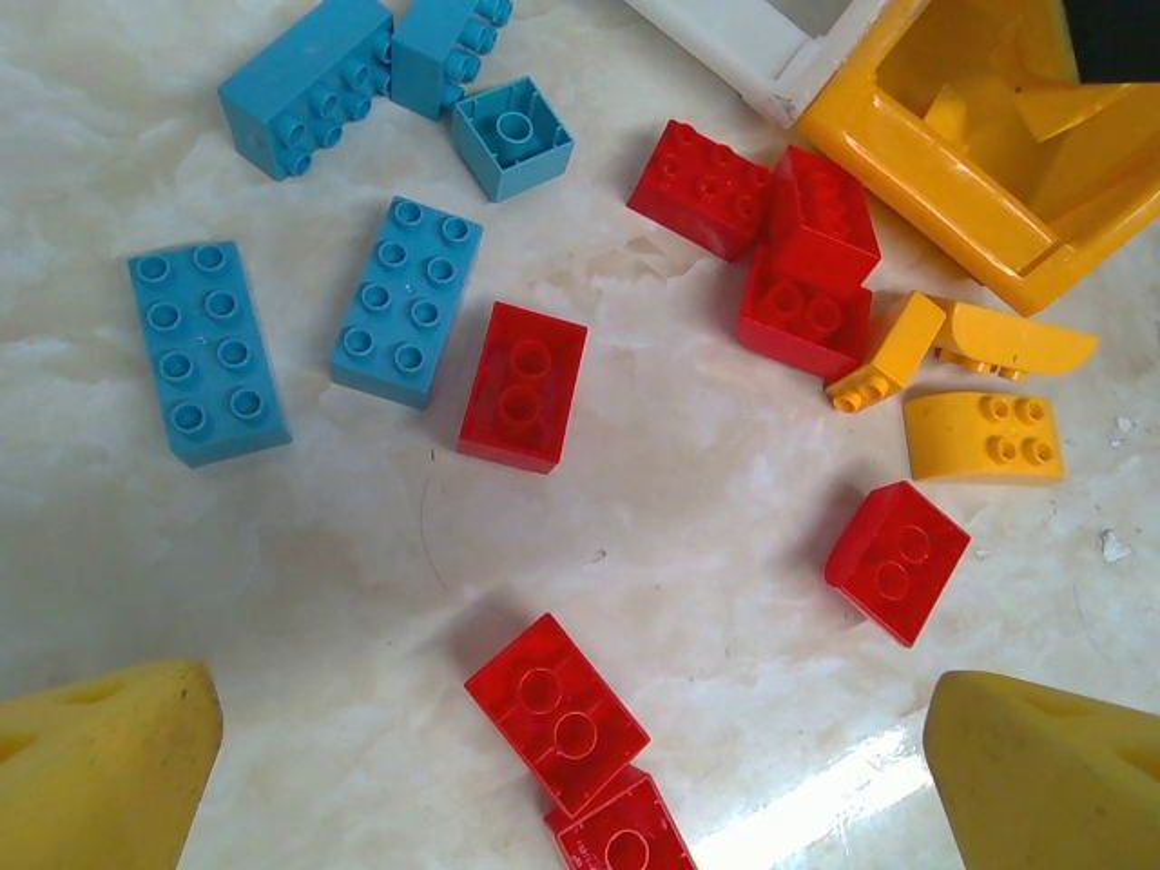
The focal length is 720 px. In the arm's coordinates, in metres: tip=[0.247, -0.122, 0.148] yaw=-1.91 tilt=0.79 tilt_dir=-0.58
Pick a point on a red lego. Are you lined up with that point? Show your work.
Red lego: at (892, 562)
Where the gripper would land if it went straight down: (475, 683)
Error right in the image ≈ 0.139 m
Error up in the image ≈ 0.038 m
Image right, in the arm's axes = (cos(yaw), sin(yaw)) = (cos(-1.91), sin(-1.91)) = (-0.333, -0.943)
Image up, in the arm's axes = (-sin(yaw), cos(yaw)) = (0.943, -0.333)
Move = error right · image right + error up · image up = 0.139 · (-0.333, -0.943) + 0.038 · (0.943, -0.333) = (-0.010, -0.144) m
New position = tip + move = (0.247, -0.122) + (-0.010, -0.144) = (0.237, -0.266) m
Distance to move = √((-0.010)² + (-0.144)²) = 0.144 m
Lined up (within 0.02 m)? 0.144 ≥ 0.02, so no
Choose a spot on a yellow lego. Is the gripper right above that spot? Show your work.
Yellow lego: at (965, 435)
Where the gripper would land if it went straight down: (475, 683)
Error right in the image ≈ 0.178 m
Error up in the image ≈ 0.087 m
Image right, in the arm's axes = (cos(yaw), sin(yaw)) = (cos(-1.91), sin(-1.91)) = (-0.333, -0.943)
Image up, in the arm's axes = (-sin(yaw), cos(yaw)) = (0.943, -0.333)
Move = error right · image right + error up · image up = 0.178 · (-0.333, -0.943) + 0.087 · (0.943, -0.333) = (0.023, -0.197) m
New position = tip + move = (0.247, -0.122) + (0.023, -0.197) = (0.270, -0.319) m
Distance to move = √(0.023² + (-0.197)²) = 0.198 m
Lined up (within 0.02 m)? 0.198 ≥ 0.02, so no
